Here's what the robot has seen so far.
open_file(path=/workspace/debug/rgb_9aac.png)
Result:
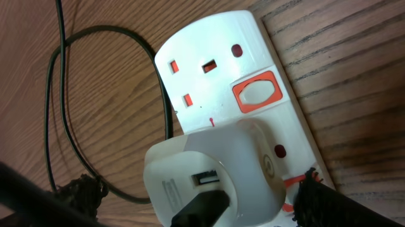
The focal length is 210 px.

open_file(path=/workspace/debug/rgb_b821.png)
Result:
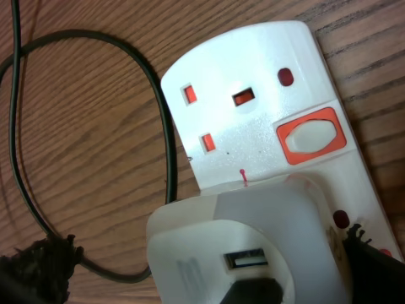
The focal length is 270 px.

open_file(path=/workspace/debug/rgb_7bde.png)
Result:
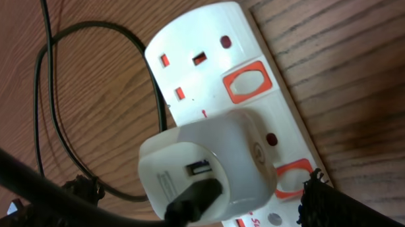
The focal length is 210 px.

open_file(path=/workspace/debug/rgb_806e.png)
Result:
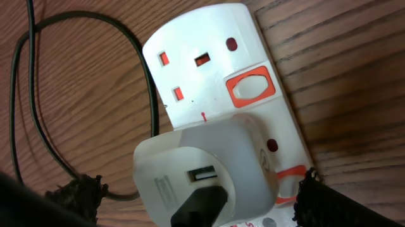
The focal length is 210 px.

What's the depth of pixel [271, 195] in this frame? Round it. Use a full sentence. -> Pixel [271, 195] is at a depth of 8 cm.
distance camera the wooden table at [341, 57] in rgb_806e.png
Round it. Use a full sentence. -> The distance from the camera to the wooden table at [341, 57] in rgb_806e.png is 10 cm.
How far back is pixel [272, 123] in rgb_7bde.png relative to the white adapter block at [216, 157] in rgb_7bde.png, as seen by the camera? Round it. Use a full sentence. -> The range offset of pixel [272, 123] in rgb_7bde.png beyond the white adapter block at [216, 157] in rgb_7bde.png is 2 cm.
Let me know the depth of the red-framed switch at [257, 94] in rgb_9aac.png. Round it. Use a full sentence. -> The distance between the camera and the red-framed switch at [257, 94] in rgb_9aac.png comes out to 10 cm.
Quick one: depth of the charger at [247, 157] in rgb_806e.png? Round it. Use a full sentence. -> By my estimate, the charger at [247, 157] in rgb_806e.png is 8 cm from the camera.
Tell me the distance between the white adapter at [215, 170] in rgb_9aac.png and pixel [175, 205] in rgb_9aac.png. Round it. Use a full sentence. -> A string stretched from the white adapter at [215, 170] in rgb_9aac.png to pixel [175, 205] in rgb_9aac.png would measure 3 cm.
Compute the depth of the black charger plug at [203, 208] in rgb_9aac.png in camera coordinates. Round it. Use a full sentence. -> Along the camera's viewing axis, the black charger plug at [203, 208] in rgb_9aac.png is 7 cm out.
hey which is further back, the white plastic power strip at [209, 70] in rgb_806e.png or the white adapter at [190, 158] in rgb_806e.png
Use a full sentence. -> Of the white plastic power strip at [209, 70] in rgb_806e.png and the white adapter at [190, 158] in rgb_806e.png, the more distant from the viewpoint is the white plastic power strip.
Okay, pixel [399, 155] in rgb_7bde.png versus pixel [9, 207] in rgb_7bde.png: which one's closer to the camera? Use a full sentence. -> Between pixel [9, 207] in rgb_7bde.png and pixel [399, 155] in rgb_7bde.png, the nearer to the camera turns out to be pixel [399, 155] in rgb_7bde.png.
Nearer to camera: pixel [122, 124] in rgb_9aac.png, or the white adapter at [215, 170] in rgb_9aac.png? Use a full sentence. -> In the comparison between pixel [122, 124] in rgb_9aac.png and the white adapter at [215, 170] in rgb_9aac.png, the closer to the camera is the white adapter at [215, 170] in rgb_9aac.png.
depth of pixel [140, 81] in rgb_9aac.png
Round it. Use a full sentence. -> Pixel [140, 81] in rgb_9aac.png has a depth from the camera of 18 cm.
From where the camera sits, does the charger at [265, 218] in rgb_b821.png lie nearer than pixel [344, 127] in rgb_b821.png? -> Yes.
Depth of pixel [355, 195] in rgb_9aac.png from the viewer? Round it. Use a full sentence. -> Pixel [355, 195] in rgb_9aac.png has a depth from the camera of 11 cm.
